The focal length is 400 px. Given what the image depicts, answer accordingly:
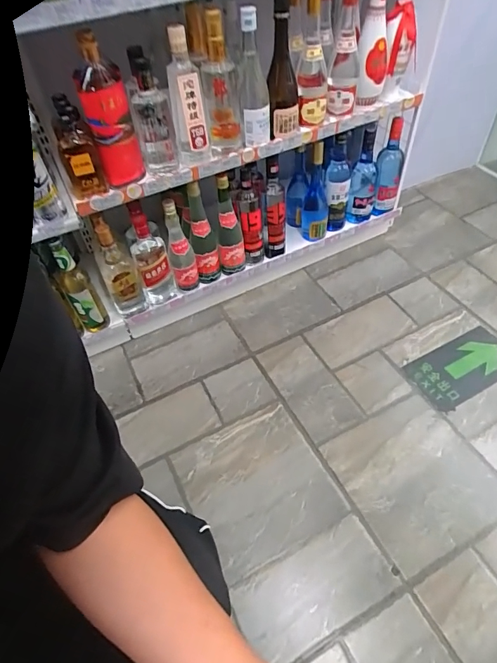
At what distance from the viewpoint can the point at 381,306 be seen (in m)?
1.159

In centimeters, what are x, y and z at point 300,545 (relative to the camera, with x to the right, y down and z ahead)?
(10.0, 41.6, 78.3)

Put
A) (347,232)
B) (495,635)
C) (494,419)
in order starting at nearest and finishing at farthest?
(495,635), (494,419), (347,232)

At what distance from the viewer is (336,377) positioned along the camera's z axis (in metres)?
1.014

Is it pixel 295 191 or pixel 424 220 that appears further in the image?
pixel 424 220

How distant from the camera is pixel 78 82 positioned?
0.722m

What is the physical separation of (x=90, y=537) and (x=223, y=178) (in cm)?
81.2

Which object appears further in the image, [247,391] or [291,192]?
[291,192]

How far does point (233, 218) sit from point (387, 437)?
0.647 meters

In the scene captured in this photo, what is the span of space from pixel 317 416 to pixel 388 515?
9.94 inches

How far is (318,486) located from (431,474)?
23.9 centimetres

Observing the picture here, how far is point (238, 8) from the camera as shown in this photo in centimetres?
77.9

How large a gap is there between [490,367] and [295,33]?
0.906 m

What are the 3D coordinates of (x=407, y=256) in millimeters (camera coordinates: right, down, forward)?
(517, -244, 1307)

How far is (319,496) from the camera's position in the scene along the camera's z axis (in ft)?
2.754

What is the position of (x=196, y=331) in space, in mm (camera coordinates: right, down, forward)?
(-152, -1, 1169)

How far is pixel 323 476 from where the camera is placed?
86.5 centimetres

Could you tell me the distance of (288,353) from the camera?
1082mm

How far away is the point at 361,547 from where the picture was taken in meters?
0.773

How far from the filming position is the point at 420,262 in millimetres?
1280

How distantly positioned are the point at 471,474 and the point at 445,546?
169 mm

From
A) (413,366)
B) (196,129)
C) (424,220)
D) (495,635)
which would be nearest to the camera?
(495,635)

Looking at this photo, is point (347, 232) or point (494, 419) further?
point (347, 232)
